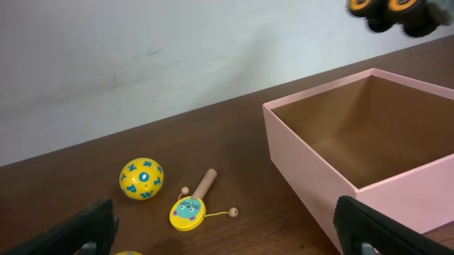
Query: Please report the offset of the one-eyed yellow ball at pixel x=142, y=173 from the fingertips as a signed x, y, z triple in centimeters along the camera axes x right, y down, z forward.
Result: (-12.1, 3.1, 23.6)
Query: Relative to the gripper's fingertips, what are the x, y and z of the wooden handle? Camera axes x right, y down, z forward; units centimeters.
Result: (-3.2, 5.0, 25.1)
